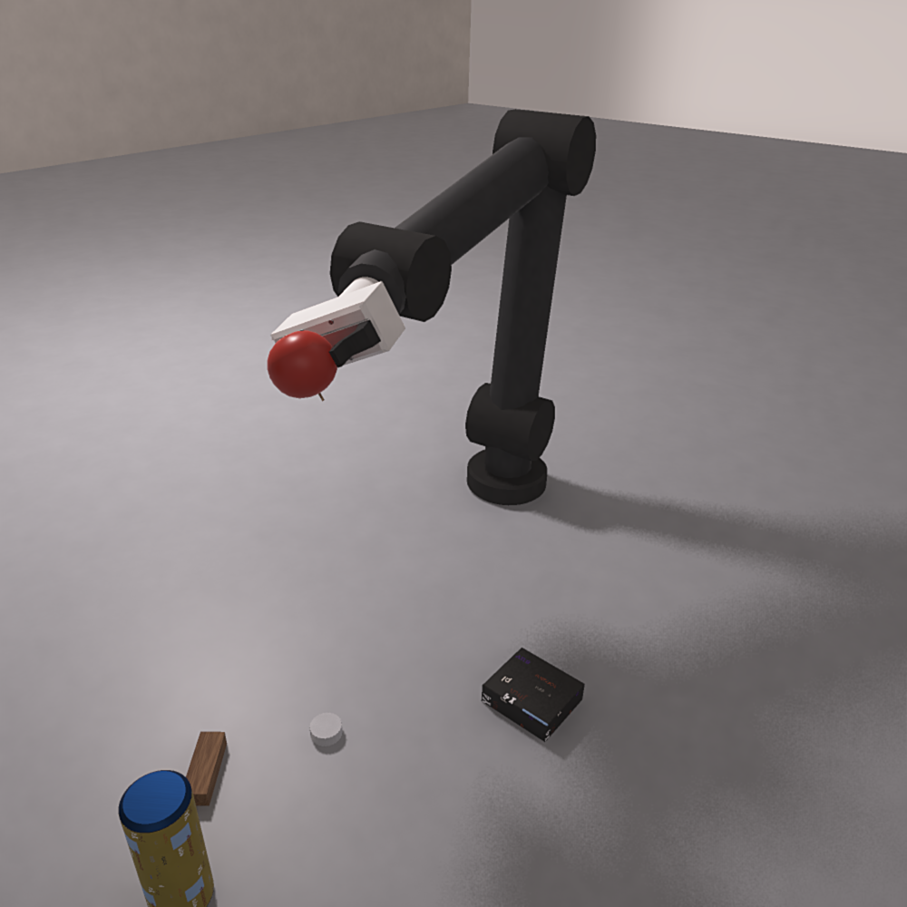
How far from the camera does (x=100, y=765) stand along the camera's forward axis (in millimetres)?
763

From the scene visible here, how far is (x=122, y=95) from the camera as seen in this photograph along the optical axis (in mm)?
3363

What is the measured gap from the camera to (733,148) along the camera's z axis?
399.4cm

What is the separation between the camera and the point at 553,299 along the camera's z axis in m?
1.953

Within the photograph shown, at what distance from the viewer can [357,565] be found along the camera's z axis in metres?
1.036

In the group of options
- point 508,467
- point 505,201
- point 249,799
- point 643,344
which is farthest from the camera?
point 643,344

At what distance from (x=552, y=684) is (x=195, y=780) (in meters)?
0.370

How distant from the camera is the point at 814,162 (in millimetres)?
3691

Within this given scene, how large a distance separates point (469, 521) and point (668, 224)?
187.7cm

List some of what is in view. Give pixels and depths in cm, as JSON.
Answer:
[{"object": "can", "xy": [166, 841], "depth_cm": 57.7}, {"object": "block", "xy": [206, 765], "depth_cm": 74.4}]

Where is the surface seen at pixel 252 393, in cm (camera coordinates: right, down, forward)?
(-38.1, -11.4, 146.6)

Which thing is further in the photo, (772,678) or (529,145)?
(529,145)

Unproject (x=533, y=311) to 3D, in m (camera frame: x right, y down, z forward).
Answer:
(0.109, -0.193, 1.052)

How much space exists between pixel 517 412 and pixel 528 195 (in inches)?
11.84

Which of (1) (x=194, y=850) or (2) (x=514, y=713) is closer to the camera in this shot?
(1) (x=194, y=850)

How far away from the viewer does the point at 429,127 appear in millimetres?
4356

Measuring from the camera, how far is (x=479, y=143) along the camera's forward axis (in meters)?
3.928

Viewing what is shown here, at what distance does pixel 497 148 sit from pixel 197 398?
2.494ft
